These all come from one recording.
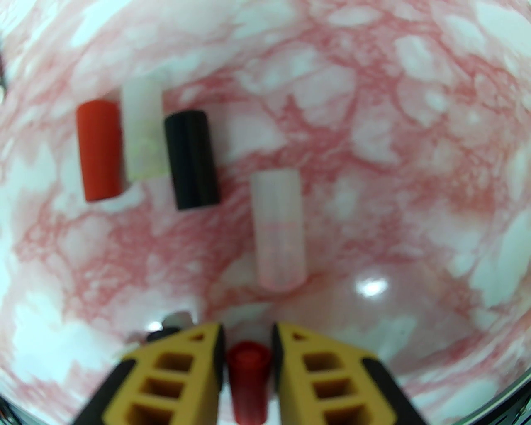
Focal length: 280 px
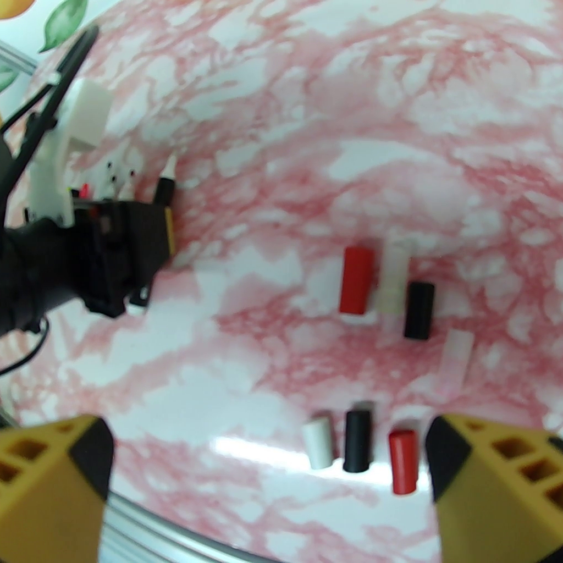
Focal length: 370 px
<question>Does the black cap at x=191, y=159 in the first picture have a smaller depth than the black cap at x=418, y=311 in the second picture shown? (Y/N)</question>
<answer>Y</answer>
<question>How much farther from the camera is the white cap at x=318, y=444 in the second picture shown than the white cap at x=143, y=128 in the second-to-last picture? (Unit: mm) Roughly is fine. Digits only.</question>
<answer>102</answer>
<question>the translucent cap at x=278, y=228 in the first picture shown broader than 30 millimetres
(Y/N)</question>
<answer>N</answer>
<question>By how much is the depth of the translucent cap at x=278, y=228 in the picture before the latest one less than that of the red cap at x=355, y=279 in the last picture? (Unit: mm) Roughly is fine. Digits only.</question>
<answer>116</answer>
